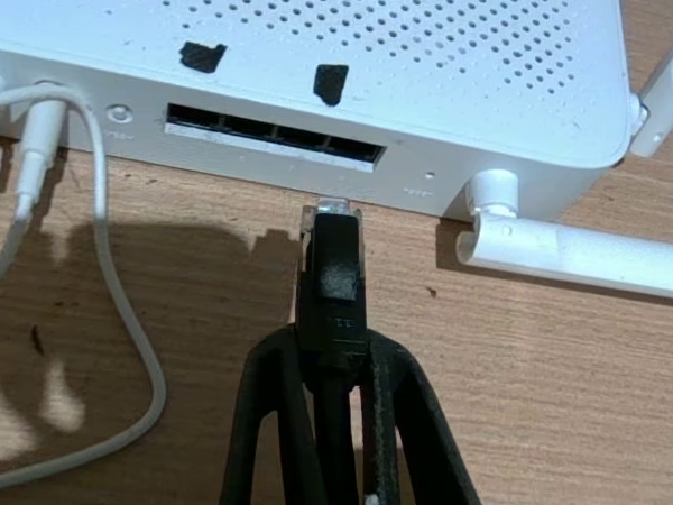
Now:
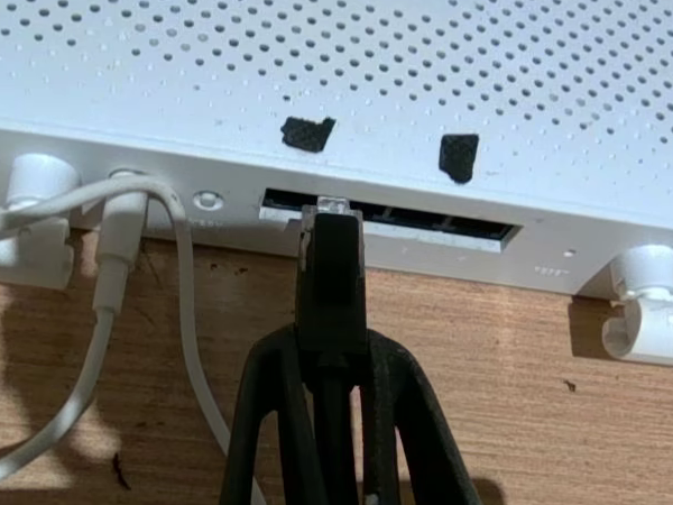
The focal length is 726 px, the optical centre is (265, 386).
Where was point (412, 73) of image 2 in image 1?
[296, 12]
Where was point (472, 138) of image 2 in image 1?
[343, 68]
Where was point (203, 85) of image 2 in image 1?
[114, 11]
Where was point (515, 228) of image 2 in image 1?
[381, 149]
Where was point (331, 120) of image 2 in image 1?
[223, 46]
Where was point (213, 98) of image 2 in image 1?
[122, 22]
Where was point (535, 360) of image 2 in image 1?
[403, 269]
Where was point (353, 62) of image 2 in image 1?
out of view
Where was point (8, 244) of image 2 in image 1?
out of view
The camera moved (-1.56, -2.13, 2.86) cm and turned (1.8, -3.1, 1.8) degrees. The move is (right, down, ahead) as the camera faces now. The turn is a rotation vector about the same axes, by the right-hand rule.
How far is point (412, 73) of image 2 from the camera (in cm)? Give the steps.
Match in image 1: (296, 12)
Lens distortion: small
With the camera's turn undone = (296, 12) rotated by (-1.8, 3.1, -1.8) degrees = (323, 38)
Shift in x = 323 - 412 = -89 px
Pixels from centre = 323 - 265 = 58 px
Depth = (focal length * move right - pixels from centre * move ahead) / shift = (726 * (-1.56) - 58 * 2.86) / (-89) = (-1132.56 - 165.88) / (-89) = -1298.44 / (-89) = 14.6 cm
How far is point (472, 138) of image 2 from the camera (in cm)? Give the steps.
Match in image 1: (343, 68)
Lens distortion: small
With the camera's turn undone = (343, 68) rotated by (-1.8, 3.1, -1.8) degrees = (372, 90)
Shift in x = 372 - 472 = -100 px
Pixels from centre = 372 - 265 = 107 px
Depth = (focal length * move right - pixels from centre * move ahead) / shift = (726 * (-1.56) - 107 * 2.86) / (-100) = (-1132.56 - 306.02) / (-100) = -1438.58 / (-100) = 14.4 cm
